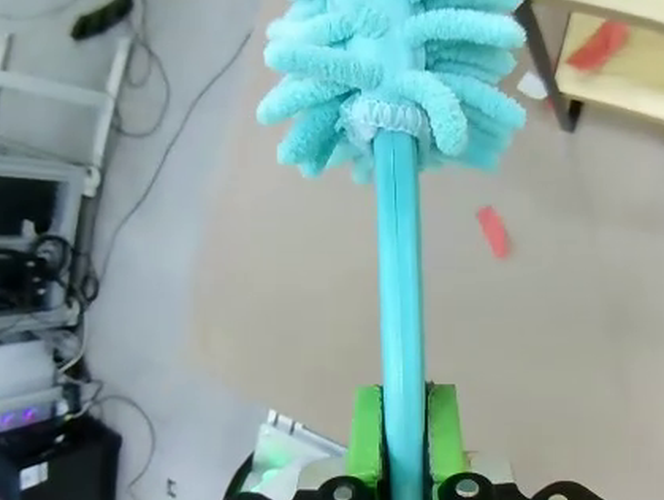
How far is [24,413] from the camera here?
1977 mm

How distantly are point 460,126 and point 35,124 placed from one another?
2.621 metres

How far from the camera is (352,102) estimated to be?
12.5 cm

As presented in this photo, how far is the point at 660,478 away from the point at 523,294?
23.9cm

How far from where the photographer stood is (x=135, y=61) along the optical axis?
201.3 cm

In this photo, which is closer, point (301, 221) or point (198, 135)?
point (301, 221)

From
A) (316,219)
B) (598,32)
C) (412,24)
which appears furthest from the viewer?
(316,219)

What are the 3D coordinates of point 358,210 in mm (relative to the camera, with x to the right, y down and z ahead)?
(29, -43, 621)

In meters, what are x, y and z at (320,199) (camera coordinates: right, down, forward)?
(-0.013, -0.057, 0.642)

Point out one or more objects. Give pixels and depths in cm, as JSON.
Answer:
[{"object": "turquoise fluffy duster", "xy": [393, 7], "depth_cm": 12.4}]

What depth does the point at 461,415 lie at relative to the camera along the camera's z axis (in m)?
0.572

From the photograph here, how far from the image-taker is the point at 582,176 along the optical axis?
0.514m

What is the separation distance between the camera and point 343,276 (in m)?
0.632

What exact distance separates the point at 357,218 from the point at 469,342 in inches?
7.02

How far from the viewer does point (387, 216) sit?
0.123 m

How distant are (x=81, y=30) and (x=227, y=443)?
1.742 meters

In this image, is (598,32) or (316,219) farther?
(316,219)

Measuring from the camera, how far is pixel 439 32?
0.123 meters
